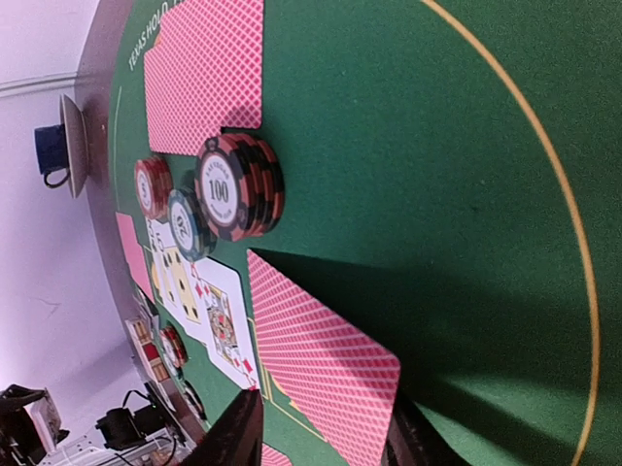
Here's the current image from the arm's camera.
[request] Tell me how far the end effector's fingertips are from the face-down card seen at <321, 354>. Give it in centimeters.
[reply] 2.1 cm
